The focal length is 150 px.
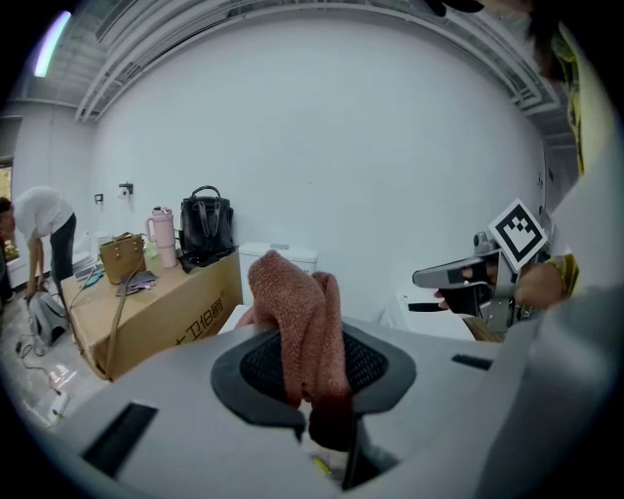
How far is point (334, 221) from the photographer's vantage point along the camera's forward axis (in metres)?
0.768

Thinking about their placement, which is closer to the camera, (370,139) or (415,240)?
(370,139)

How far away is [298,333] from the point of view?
0.237 ft

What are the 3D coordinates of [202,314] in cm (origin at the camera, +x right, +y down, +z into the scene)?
(-46.9, 28.6, 51.2)

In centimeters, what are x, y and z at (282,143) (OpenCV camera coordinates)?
(-15.6, -54.9, 67.3)

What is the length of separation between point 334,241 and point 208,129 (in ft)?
3.453

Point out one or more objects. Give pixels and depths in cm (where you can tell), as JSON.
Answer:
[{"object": "reddish-brown cloth", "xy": [300, 326], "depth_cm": 7.4}, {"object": "cardboard box", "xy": [167, 311]}, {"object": "person", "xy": [42, 229]}]

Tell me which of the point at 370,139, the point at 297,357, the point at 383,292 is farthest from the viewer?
the point at 383,292

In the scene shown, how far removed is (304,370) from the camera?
0.069 metres

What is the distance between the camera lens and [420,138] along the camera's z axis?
1.970ft

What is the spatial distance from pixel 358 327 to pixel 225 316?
83.8 centimetres

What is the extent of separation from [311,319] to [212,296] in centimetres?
70.7

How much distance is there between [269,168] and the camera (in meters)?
0.710

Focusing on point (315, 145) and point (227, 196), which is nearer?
point (315, 145)

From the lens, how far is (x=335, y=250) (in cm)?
81.0

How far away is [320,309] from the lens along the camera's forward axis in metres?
0.085

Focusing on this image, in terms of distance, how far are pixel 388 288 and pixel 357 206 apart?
1.825ft

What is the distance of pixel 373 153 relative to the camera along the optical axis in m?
0.658
